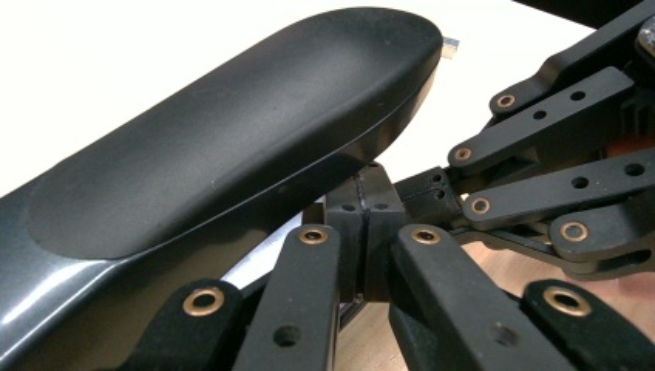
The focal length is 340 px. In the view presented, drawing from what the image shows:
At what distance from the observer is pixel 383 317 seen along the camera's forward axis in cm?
13.1

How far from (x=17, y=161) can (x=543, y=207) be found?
236 millimetres

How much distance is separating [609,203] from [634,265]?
16 millimetres

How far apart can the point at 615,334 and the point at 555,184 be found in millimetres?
44

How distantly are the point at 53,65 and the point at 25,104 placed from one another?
0.044m

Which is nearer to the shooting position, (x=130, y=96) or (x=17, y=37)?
(x=130, y=96)

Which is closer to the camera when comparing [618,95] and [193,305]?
[193,305]

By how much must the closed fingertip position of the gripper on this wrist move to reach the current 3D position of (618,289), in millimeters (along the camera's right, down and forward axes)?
(113, 42, 29)

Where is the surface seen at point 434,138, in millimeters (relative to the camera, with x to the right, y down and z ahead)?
(63, -28, 197)

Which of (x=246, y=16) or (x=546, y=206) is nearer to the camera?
(x=546, y=206)

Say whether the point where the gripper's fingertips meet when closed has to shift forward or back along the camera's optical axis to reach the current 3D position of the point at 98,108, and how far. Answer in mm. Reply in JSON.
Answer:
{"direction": "forward", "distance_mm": 93}

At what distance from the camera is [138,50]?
24.8cm

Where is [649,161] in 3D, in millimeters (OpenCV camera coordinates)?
(70, -5, 73)

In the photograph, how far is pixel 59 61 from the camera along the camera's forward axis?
0.237 m

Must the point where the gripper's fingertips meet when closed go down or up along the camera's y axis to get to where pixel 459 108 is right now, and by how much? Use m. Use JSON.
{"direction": "up", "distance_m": 0.051}

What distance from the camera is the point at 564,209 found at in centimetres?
8.0

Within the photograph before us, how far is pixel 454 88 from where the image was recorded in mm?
229

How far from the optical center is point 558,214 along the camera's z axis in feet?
0.267

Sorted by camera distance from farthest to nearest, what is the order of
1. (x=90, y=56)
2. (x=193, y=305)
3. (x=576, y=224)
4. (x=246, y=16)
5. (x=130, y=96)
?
(x=246, y=16) > (x=90, y=56) > (x=130, y=96) > (x=576, y=224) > (x=193, y=305)

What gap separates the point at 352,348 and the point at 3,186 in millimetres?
185

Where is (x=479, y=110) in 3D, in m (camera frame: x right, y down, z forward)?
(0.098, -0.048, 0.215)

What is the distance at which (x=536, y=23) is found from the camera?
0.968 ft

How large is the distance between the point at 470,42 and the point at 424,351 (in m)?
0.272

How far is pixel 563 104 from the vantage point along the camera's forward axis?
0.300 feet

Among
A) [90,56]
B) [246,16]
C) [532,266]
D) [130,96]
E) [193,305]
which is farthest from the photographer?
[246,16]

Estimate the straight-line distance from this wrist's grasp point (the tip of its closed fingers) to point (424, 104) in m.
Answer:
0.130

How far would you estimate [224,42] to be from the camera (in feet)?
0.847
